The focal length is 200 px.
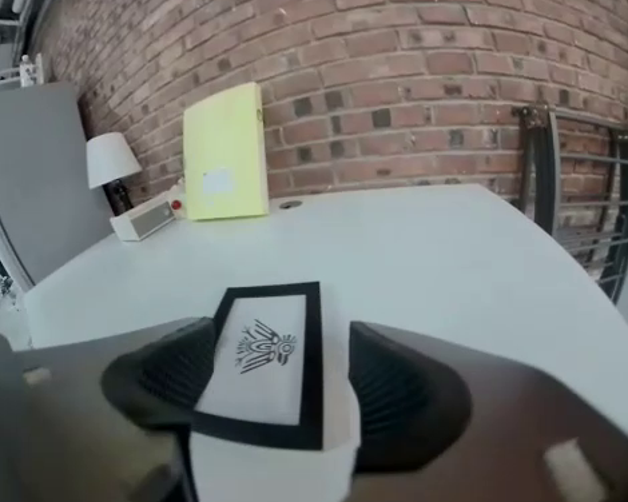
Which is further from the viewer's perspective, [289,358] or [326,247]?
[326,247]

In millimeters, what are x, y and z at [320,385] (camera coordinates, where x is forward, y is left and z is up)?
(135, -7, -96)

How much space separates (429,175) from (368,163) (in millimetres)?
155

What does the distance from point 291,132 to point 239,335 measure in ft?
1.516

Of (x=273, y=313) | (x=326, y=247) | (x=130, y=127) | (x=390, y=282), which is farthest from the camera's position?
(x=130, y=127)

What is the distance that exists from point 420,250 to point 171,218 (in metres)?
0.664

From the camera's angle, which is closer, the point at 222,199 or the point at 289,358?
the point at 289,358

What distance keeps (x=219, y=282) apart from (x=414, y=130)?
502 millimetres

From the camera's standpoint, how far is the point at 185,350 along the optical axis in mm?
67

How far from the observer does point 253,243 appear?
0.342 meters

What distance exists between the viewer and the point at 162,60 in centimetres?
34.2

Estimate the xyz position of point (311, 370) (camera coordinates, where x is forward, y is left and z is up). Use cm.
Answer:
(14.5, -0.1, -9.0)

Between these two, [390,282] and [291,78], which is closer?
[390,282]

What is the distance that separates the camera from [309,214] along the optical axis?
0.415m

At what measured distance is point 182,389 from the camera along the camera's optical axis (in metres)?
0.062

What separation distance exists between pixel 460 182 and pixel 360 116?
294 millimetres

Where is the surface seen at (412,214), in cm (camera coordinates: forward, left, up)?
(35.3, -17.9, 6.2)

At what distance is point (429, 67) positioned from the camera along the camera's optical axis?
311 mm

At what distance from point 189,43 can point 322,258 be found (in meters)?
0.678

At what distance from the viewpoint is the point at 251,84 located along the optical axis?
1.166 ft

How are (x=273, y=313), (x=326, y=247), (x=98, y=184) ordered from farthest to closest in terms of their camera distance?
1. (x=98, y=184)
2. (x=326, y=247)
3. (x=273, y=313)

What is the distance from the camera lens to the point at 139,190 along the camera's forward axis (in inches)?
25.42

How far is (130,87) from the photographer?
0.390 m
